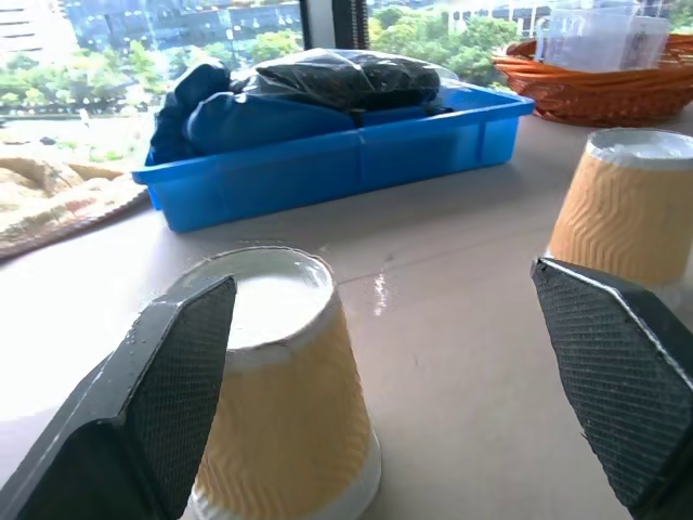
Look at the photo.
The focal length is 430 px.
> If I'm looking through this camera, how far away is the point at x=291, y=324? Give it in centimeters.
12.0
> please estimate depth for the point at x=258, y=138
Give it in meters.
0.358
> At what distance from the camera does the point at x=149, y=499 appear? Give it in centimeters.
6.2
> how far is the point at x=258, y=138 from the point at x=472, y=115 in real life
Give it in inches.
7.7
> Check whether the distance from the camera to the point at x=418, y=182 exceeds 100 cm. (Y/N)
N
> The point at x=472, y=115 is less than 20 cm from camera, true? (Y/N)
N
